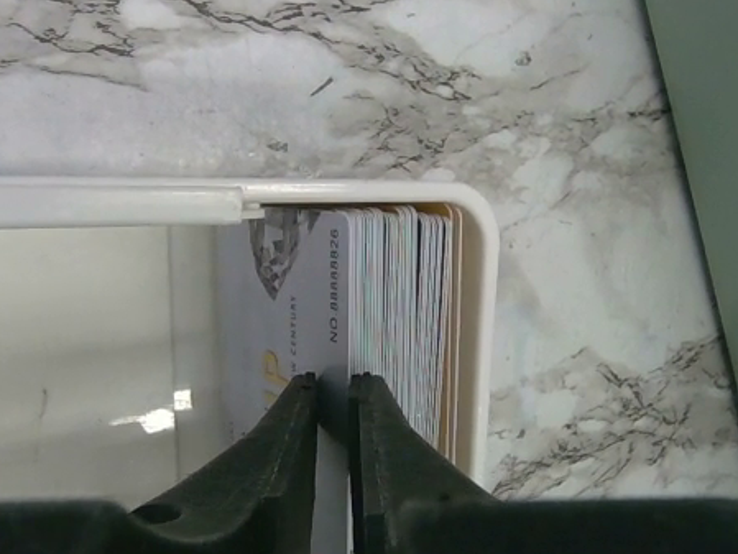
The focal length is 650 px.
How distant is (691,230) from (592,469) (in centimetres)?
12.0

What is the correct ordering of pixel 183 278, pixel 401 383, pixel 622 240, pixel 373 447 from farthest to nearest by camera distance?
pixel 622 240
pixel 183 278
pixel 401 383
pixel 373 447

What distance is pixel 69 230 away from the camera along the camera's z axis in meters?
0.165

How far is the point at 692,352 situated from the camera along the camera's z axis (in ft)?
1.039

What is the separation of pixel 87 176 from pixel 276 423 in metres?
0.097

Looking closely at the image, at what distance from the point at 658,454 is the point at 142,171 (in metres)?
0.275

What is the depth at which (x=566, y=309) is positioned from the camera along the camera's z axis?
10.48 inches

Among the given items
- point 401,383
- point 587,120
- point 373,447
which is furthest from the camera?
point 587,120

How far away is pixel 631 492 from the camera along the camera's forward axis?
1.016 ft

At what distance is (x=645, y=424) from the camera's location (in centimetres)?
30.6

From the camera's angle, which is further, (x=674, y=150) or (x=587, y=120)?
(x=674, y=150)

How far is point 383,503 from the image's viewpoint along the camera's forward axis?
0.076m

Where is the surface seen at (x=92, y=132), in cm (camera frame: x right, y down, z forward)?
(-7.1, -3.7, 16.8)

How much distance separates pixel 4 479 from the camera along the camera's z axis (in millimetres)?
165

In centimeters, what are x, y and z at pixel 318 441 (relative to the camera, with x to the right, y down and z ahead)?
(-1.1, 3.6, 14.1)

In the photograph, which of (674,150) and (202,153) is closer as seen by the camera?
(202,153)

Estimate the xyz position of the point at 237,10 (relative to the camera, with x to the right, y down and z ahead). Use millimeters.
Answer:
(-37, -74, 182)

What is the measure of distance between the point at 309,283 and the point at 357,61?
8.9cm

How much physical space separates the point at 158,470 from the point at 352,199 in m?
0.099

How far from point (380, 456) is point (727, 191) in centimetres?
23.9

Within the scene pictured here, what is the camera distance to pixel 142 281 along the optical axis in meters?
0.176

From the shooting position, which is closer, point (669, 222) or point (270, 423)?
point (270, 423)

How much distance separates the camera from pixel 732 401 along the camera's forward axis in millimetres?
342
